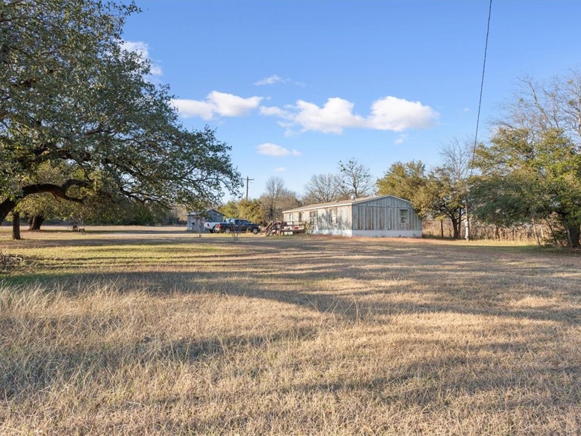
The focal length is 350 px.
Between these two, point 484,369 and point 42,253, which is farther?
point 42,253

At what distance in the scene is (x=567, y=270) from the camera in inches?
373

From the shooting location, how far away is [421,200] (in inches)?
1080

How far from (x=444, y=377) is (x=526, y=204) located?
15.3m

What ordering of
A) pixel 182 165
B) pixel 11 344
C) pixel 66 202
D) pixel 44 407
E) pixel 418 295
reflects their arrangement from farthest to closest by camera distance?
pixel 66 202, pixel 182 165, pixel 418 295, pixel 11 344, pixel 44 407

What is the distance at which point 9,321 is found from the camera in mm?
4065

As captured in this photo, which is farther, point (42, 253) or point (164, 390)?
point (42, 253)

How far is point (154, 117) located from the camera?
923cm

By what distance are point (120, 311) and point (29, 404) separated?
220 centimetres

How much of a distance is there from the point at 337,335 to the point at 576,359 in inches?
86.6

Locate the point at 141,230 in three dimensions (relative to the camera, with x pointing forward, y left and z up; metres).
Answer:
(42.24, 18.10, -1.58)

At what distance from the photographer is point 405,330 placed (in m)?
3.96

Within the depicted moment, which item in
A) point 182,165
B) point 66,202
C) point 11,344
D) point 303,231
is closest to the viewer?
point 11,344

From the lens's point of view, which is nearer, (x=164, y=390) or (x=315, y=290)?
(x=164, y=390)

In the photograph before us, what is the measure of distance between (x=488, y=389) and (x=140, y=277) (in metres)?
6.95

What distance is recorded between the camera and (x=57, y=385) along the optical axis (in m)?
2.61

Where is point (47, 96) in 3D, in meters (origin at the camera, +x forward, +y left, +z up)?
(6.42, 4.49, 2.25)

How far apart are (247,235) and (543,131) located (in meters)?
24.4

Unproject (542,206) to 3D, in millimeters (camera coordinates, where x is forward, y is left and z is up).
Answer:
(14859, -10882, 481)

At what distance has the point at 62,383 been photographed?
2.64 meters

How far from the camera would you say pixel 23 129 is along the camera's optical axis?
24.2ft

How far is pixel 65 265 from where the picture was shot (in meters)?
9.90

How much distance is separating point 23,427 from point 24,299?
10.6 feet
